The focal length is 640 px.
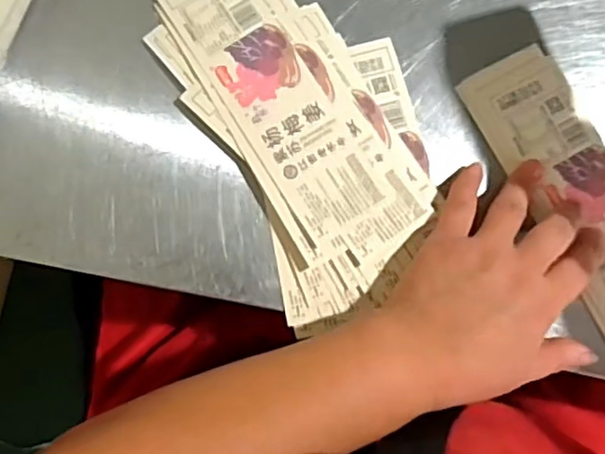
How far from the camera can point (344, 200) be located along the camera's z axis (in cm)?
35.7

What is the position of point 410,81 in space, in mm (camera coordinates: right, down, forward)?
(62, -86, 379)

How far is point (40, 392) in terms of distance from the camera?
885 mm

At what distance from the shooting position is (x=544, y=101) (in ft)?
1.254

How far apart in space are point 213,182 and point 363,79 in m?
0.106

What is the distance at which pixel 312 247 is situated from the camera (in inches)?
13.89

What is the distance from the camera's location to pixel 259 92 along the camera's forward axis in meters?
0.356

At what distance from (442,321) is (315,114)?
0.132 meters

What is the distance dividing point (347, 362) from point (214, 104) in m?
0.160

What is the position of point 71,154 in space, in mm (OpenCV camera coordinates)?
(-131, -41, 345)

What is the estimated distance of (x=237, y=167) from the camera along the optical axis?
359 mm

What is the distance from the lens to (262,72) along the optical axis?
35.7 cm

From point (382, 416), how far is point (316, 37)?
20.9cm

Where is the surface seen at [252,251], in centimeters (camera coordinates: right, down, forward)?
(-3.0, 1.3, 36.1)

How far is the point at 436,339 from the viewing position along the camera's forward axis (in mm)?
315

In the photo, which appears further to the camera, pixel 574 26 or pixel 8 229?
pixel 574 26

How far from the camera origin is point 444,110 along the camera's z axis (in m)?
0.381

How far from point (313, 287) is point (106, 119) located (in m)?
0.151

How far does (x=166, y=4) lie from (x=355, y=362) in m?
0.223
